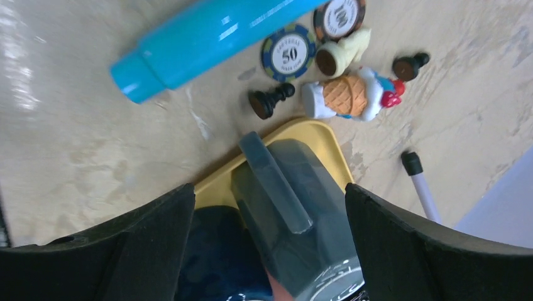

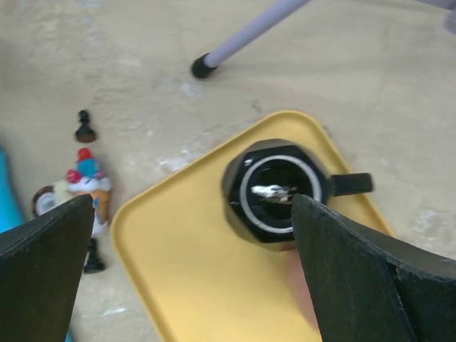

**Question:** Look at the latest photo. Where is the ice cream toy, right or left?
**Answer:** Left

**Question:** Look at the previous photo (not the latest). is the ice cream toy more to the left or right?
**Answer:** Right

